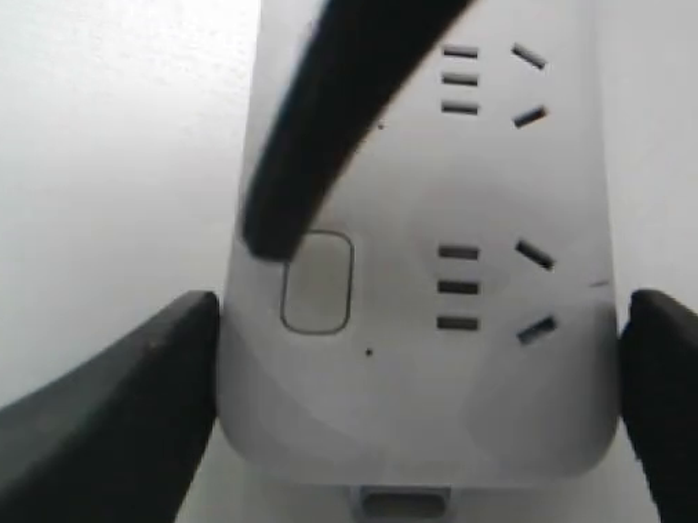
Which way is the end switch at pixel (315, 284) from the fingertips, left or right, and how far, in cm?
2 centimetres left
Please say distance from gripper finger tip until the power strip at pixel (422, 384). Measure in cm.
1 centimetre
